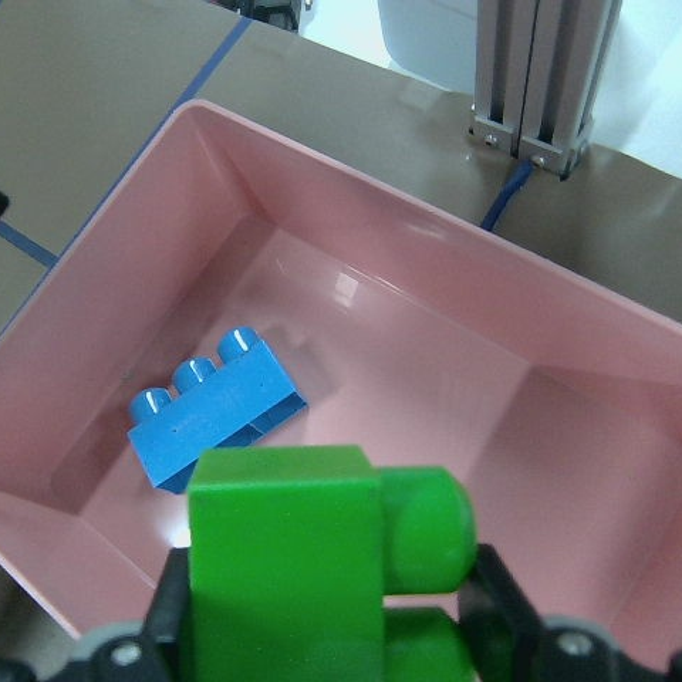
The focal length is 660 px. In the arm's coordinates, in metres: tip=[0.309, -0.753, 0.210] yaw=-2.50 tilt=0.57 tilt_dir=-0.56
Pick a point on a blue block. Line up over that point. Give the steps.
Blue block: pixel (229, 405)
Spot straight below the gripper: (329, 578)
Offset right in the picture ≈ -0.081 m
Offset up in the picture ≈ 0.104 m
Picture right, in the arm's axes = (cos(yaw), sin(yaw)) = (cos(-2.50), sin(-2.50)) = (-0.801, -0.598)
Picture up, in the arm's axes = (-sin(yaw), cos(yaw)) = (0.598, -0.801)
Move = offset right * picture right + offset up * picture up = -0.081 * (-0.801, -0.598) + 0.104 * (0.598, -0.801) = (0.127, -0.035) m
New position = tip + move = (0.309, -0.753) + (0.127, -0.035) = (0.436, -0.788) m
Length of the move = sqrt(0.127^2 + (-0.035)^2) = 0.132 m
Lined up before moving (within 0.02 m)? 0.132 >= 0.02, so no
